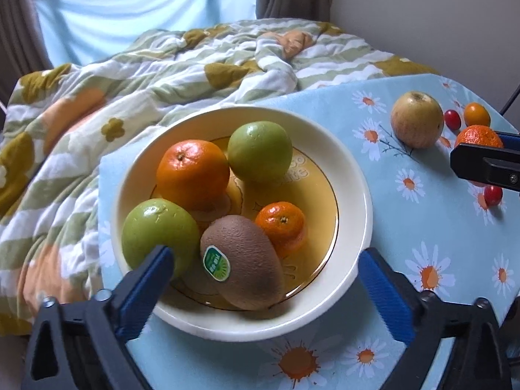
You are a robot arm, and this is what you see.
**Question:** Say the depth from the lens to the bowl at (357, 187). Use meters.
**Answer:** roughly 0.167m

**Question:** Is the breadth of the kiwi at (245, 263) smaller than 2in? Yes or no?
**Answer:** yes

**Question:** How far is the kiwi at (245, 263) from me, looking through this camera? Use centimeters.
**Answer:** roughly 12.2cm

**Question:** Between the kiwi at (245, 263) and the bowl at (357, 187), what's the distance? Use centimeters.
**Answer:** roughly 10.3cm

